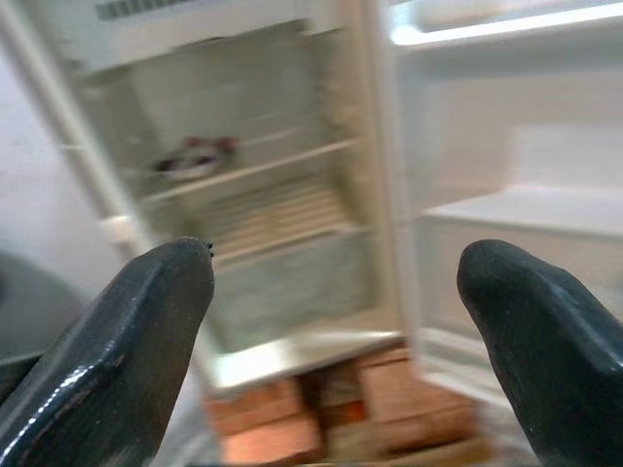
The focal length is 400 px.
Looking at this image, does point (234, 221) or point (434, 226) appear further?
point (234, 221)

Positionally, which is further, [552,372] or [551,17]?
[551,17]

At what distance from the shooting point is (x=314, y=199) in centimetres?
86.0

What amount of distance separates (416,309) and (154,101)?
666 millimetres

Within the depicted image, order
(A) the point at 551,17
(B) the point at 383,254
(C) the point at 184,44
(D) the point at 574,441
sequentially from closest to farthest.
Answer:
(D) the point at 574,441 < (A) the point at 551,17 < (C) the point at 184,44 < (B) the point at 383,254

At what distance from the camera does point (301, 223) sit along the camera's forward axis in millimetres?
807

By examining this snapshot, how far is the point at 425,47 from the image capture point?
0.410m

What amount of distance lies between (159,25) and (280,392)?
0.730m

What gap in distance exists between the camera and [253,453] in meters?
0.853

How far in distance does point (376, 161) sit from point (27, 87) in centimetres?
44.9

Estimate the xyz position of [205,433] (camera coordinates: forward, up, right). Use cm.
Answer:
(98.0, -49.7, -26.8)

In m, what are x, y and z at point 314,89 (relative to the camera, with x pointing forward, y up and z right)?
(0.868, 0.315, 0.002)

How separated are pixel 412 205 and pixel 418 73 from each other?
0.160 metres

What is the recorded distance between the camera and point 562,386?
66mm

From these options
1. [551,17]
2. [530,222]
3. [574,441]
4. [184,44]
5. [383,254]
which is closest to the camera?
[574,441]

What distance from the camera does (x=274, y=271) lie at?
0.803 metres

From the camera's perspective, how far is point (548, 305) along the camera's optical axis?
0.069 m

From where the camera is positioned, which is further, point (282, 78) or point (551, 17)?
point (282, 78)

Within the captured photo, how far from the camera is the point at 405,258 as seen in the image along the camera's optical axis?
58.9cm

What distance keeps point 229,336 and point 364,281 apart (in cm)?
31.4

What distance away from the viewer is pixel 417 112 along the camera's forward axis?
1.502ft

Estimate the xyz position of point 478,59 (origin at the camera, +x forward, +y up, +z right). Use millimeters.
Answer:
(412, 181, 172)

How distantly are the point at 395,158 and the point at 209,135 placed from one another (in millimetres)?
519
